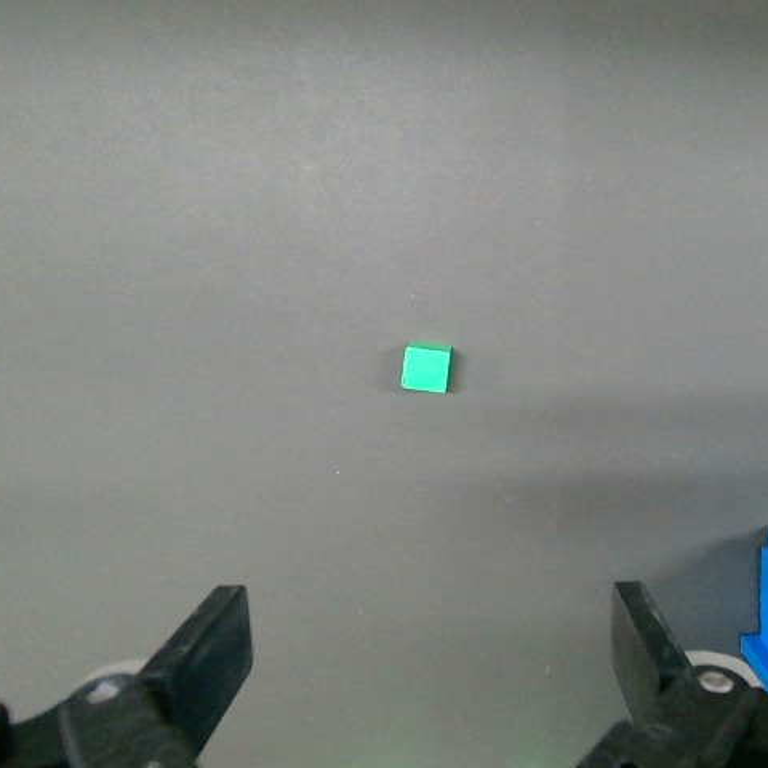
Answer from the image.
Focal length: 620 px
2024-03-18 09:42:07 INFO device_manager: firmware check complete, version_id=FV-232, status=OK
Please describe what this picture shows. A small green cube rests on a plain grey surface, with two black gripper fingers at the bottom and part of a blue object at the right edge.
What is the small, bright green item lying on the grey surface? A cube
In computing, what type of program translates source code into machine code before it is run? A compiler
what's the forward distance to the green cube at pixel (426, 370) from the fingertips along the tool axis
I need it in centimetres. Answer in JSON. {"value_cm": 36.2}
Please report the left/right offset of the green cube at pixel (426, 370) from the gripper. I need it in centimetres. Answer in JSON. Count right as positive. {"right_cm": -2.9}
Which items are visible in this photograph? A cube, two gripper fingers and a partly visible blue object
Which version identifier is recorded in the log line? The recorded version identifier is FV-232.
